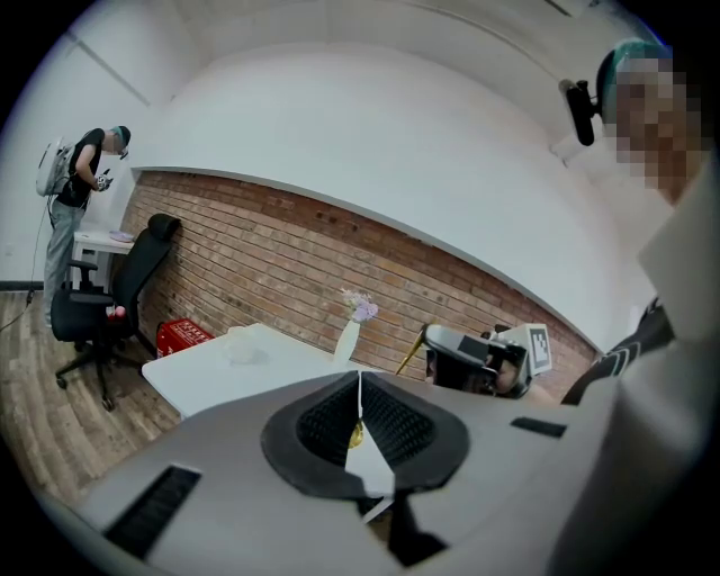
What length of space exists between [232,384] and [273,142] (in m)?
1.07

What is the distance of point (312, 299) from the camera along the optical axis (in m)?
0.82

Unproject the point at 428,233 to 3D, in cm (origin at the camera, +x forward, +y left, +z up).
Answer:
(69.2, -29.8, 23.9)

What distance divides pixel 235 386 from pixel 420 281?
2.782 feet

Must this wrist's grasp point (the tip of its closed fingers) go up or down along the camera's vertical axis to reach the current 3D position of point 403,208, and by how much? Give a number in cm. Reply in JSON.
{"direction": "up", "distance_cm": 40.0}

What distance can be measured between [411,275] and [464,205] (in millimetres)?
431

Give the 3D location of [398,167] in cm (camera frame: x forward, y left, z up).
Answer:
(68.0, -18.1, 56.2)

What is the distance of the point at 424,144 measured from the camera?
675mm

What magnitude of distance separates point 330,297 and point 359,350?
1.001 ft

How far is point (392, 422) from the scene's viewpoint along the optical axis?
7.4 cm

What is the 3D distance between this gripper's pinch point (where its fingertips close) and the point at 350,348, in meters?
0.63

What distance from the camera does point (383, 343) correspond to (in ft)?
2.73

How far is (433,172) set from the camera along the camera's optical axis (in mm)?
681

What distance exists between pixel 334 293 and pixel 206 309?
2.615 feet

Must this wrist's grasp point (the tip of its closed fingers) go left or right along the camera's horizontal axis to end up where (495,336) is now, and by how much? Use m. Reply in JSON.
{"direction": "right", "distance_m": 0.201}

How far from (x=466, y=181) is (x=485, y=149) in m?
0.32

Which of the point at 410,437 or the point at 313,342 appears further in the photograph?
the point at 313,342

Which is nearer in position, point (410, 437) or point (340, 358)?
point (410, 437)

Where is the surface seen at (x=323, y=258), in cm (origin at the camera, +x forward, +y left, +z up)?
(82.4, 17.9, 14.9)

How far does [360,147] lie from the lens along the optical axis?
67.5 cm

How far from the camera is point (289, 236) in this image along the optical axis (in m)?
0.82

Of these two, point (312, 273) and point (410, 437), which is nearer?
point (410, 437)

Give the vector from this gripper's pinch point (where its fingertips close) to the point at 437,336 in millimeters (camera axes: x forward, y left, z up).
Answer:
(77, -84, -4)

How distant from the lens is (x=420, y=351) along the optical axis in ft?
2.75

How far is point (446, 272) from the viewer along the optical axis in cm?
83.8
